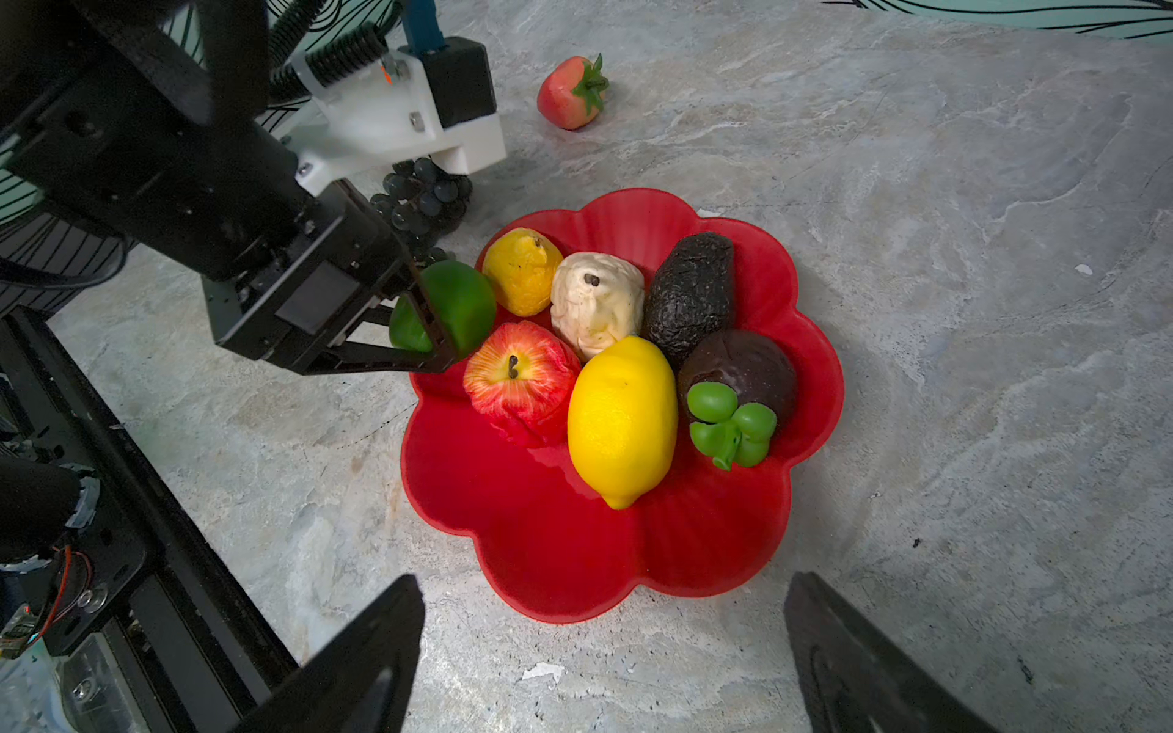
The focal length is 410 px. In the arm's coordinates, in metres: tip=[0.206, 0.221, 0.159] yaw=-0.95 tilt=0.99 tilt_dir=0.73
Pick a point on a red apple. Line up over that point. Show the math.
Red apple: pixel (516, 375)
Spot straight below the gripper: (642, 606)
Gap right in the image: about -0.061 m
Gap up in the image: about 0.105 m
Image right, in the arm's axes = (cos(yaw), sin(yaw)) = (cos(-0.95), sin(-0.95)) = (0.582, -0.813)
Image up, in the arm's axes = (-sin(yaw), cos(yaw)) = (0.813, 0.582)
Move = gap right * image right + gap up * image up = -0.061 * (0.582, -0.813) + 0.105 * (0.813, 0.582) = (0.050, 0.111) m
Goal = tip + move = (0.206, 0.221) + (0.050, 0.111) = (0.256, 0.332) m
Distance to move = sqrt(0.050^2 + 0.111^2) = 0.122 m
Lined up already (within 0.02 m)? 0.122 >= 0.02, so no
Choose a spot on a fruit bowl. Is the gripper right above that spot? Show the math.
Fruit bowl: pixel (572, 570)
Spot straight below the gripper: (642, 606)
Gap right in the image: about -0.033 m
Gap up in the image: about 0.015 m
Image right, in the arm's axes = (cos(yaw), sin(yaw)) = (cos(-0.95), sin(-0.95)) = (0.582, -0.813)
Image up, in the arm's axes = (-sin(yaw), cos(yaw)) = (0.813, 0.582)
Move = gap right * image right + gap up * image up = -0.033 * (0.582, -0.813) + 0.015 * (0.813, 0.582) = (-0.007, 0.036) m
Goal = tip + move = (0.206, 0.221) + (-0.007, 0.036) = (0.199, 0.257) m
Distance to move = sqrt((-0.007)^2 + 0.036^2) = 0.037 m
Lined up (within 0.02 m)? 0.037 >= 0.02, so no
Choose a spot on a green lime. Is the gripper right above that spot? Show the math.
Green lime: pixel (467, 295)
Spot straight below the gripper: (642, 606)
Gap right in the image: about -0.091 m
Gap up in the image: about 0.149 m
Image right, in the arm's axes = (cos(yaw), sin(yaw)) = (cos(-0.95), sin(-0.95)) = (0.582, -0.813)
Image up, in the arm's axes = (-sin(yaw), cos(yaw)) = (0.813, 0.582)
Move = gap right * image right + gap up * image up = -0.091 * (0.582, -0.813) + 0.149 * (0.813, 0.582) = (0.068, 0.161) m
Goal = tip + move = (0.206, 0.221) + (0.068, 0.161) = (0.274, 0.382) m
Distance to move = sqrt(0.068^2 + 0.161^2) = 0.175 m
Lined up (within 0.02 m)? 0.175 >= 0.02, so no
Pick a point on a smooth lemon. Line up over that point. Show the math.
Smooth lemon: pixel (622, 419)
Spot straight below the gripper: (642, 606)
Gap right in the image: about -0.002 m
Gap up in the image: about 0.079 m
Image right, in the arm's axes = (cos(yaw), sin(yaw)) = (cos(-0.95), sin(-0.95)) = (0.582, -0.813)
Image up, in the arm's axes = (-sin(yaw), cos(yaw)) = (0.813, 0.582)
Move = gap right * image right + gap up * image up = -0.002 * (0.582, -0.813) + 0.079 * (0.813, 0.582) = (0.063, 0.048) m
Goal = tip + move = (0.206, 0.221) + (0.063, 0.048) = (0.269, 0.269) m
Distance to move = sqrt(0.063^2 + 0.048^2) = 0.079 m
Lined up already (within 0.02 m)? 0.079 >= 0.02, so no
